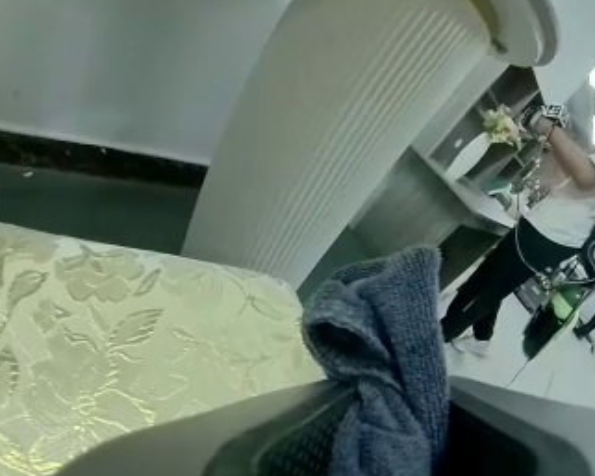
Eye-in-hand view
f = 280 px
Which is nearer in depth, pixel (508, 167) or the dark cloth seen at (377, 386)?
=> the dark cloth seen at (377, 386)
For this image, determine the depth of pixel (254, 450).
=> approx. 2.3 inches
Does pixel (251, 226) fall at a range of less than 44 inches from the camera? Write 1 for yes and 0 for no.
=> 1
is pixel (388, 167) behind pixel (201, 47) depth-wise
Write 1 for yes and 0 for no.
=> 0
